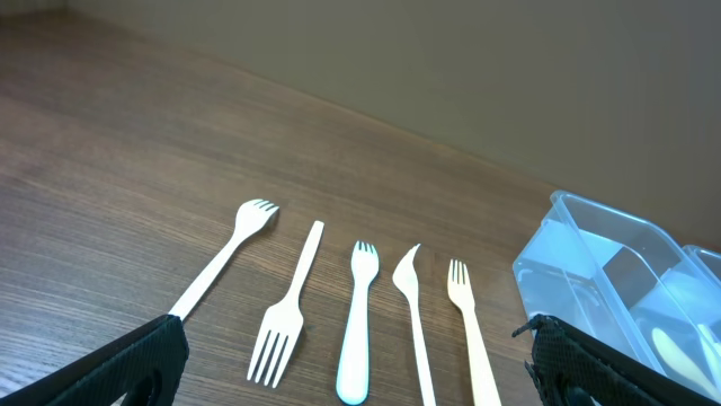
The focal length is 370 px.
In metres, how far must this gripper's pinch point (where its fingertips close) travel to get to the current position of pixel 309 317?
0.197

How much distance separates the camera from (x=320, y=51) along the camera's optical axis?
0.573 m

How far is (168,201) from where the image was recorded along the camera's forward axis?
32.7cm

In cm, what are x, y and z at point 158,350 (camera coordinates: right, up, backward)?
(-4.7, -3.3, -8.3)

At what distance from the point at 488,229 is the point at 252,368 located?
12.95 inches

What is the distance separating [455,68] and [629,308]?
15.29 inches

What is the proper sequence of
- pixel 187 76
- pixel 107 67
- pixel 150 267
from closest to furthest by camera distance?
1. pixel 150 267
2. pixel 107 67
3. pixel 187 76

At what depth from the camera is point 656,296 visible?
1.216 ft

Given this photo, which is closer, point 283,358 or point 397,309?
point 283,358

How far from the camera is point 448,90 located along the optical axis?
1.891ft

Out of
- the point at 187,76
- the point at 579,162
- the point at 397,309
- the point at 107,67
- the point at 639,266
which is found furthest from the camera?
the point at 579,162

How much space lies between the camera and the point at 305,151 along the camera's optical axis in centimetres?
46.6

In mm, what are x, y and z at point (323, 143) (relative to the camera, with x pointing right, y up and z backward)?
(-51, 81, -496)

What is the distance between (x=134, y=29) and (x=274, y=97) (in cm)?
27.1

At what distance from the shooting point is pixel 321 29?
55.5 centimetres

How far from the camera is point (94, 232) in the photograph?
0.912 ft

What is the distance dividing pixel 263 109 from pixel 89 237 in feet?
0.975

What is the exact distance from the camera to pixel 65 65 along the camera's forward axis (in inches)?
17.64

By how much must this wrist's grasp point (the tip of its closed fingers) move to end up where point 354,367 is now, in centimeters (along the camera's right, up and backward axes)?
(-0.4, -8.1, -16.1)

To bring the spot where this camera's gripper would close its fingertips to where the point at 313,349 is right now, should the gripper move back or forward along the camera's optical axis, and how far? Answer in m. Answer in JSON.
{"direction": "forward", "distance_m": 0.167}

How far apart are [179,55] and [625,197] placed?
78.2cm

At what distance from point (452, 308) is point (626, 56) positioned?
1.498 ft

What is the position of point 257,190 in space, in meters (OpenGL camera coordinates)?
(-0.108, 0.014, -0.379)

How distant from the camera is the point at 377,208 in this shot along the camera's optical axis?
16.55 inches

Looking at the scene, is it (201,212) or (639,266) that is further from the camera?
(639,266)

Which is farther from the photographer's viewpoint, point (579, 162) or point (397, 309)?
point (579, 162)

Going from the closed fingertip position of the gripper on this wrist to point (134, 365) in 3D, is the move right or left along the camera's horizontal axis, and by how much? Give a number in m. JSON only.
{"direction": "left", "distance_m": 0.046}
